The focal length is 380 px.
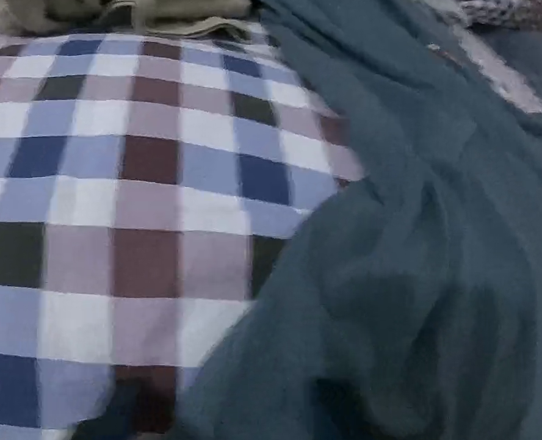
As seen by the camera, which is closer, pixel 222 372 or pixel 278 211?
pixel 222 372

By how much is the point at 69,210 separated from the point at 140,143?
4.5cm

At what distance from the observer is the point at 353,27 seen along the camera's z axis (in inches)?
11.87

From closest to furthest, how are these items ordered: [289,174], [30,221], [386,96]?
1. [30,221]
2. [289,174]
3. [386,96]

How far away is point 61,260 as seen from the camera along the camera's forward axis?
11.6cm

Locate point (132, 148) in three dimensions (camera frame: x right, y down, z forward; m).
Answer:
(-0.058, -0.032, 0.152)

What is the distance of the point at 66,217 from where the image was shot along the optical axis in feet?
0.41

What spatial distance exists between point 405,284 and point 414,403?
2.01 inches

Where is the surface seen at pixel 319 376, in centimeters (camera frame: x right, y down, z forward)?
(1.8, 5.5, 12.5)

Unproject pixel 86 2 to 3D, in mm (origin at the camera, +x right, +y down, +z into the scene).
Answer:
(-117, -160, 209)

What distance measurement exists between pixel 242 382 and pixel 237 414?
11 mm

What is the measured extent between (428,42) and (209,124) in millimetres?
330

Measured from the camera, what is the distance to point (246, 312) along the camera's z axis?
130 mm

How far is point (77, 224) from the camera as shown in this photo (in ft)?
0.41

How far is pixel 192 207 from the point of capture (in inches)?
5.68

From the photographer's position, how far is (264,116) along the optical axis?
194 mm

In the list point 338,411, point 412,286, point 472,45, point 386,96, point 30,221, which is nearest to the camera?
point 338,411

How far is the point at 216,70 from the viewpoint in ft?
0.69

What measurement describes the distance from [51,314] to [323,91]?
198 millimetres

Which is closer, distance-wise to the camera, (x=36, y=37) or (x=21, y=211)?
(x=21, y=211)

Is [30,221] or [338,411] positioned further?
[30,221]

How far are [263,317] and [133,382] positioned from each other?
1.96 inches

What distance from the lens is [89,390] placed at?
10.3cm
